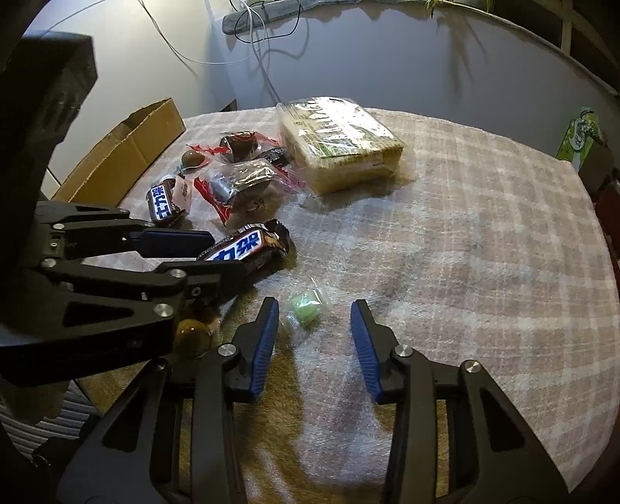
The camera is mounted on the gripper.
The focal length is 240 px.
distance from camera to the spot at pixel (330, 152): 167 millimetres
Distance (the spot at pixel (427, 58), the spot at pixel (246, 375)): 711 millimetres
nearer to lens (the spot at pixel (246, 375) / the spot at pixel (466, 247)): the spot at pixel (246, 375)
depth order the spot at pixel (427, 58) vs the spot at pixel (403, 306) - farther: the spot at pixel (427, 58)
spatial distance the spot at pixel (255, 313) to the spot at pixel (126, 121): 474 millimetres
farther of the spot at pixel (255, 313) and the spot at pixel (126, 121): the spot at pixel (126, 121)
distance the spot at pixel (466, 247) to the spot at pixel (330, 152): 119 millimetres
